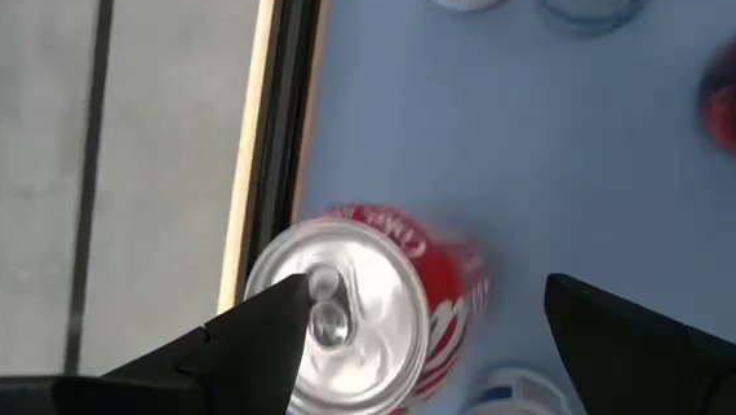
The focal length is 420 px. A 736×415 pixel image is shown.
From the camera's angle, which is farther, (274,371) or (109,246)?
(109,246)

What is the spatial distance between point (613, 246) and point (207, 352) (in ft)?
0.61

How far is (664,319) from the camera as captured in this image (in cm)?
7.4

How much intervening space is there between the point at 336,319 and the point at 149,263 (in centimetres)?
143.9

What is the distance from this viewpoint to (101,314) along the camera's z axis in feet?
4.68

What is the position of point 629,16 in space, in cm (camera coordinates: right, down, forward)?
(12.3, -9.0, 19.1)

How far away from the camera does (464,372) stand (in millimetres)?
207

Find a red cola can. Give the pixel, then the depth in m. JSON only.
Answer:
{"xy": [358, 312], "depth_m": 0.095}

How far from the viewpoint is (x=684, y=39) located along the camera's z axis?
18.3cm

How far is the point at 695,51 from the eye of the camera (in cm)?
18.1

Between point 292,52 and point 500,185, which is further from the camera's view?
point 292,52

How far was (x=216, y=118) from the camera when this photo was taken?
1270mm

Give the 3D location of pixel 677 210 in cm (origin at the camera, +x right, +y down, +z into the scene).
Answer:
(13.9, 0.1, 17.9)

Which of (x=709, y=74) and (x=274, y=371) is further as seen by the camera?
(x=709, y=74)

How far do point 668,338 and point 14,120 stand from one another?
2.10m

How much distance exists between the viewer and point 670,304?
177 millimetres

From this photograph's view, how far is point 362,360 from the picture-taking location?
0.09 m

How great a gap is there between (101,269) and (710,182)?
1.65 meters
